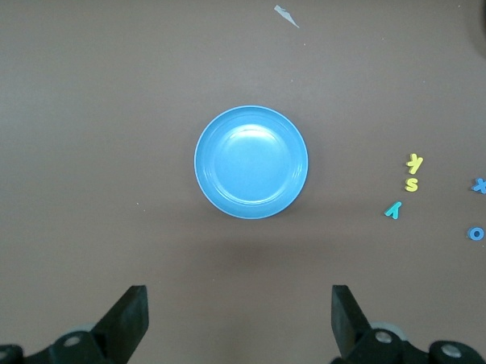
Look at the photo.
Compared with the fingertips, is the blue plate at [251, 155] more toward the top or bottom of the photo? top
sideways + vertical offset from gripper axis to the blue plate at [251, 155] left 6 mm; up 62 mm
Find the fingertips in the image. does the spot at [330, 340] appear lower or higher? lower
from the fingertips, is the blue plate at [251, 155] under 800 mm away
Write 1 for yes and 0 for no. 1
